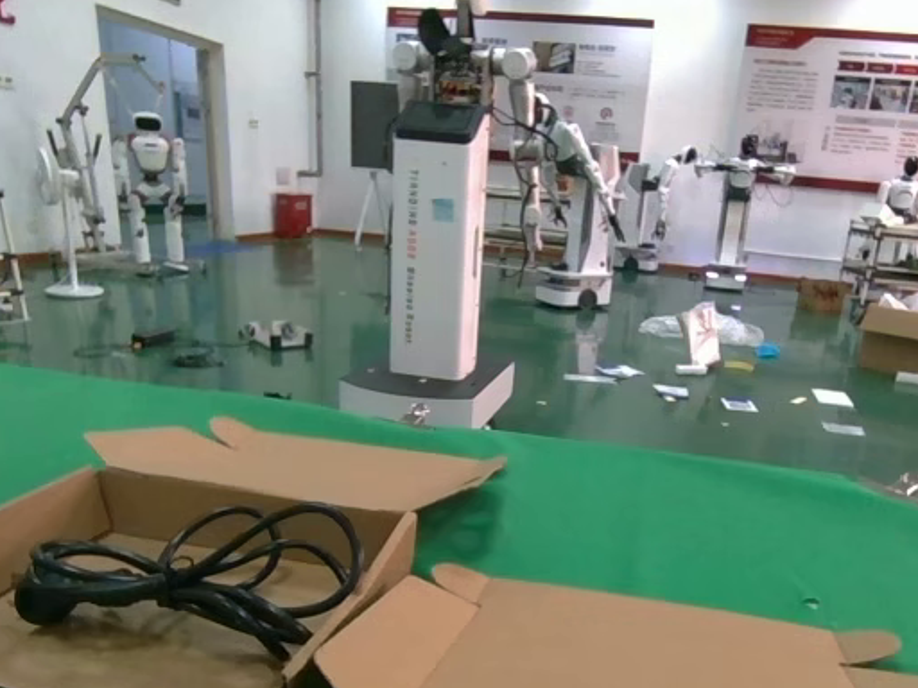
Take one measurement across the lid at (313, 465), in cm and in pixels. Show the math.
Real size ~ 31.4 cm
Edge pixels: (87, 433), (470, 488)
Size in the image = sqrt((470 - 87)**2 + (488 - 433)**2) = 387 px
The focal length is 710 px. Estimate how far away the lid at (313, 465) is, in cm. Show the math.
Depth = focal length * real size / size in the image = 710 * 31.4 / 387 = 57.6 cm
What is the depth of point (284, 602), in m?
0.462
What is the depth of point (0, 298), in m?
3.976
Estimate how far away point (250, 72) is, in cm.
639.2
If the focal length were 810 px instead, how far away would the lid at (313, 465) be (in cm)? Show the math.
Depth = focal length * real size / size in the image = 810 * 31.4 / 387 = 65.7 cm
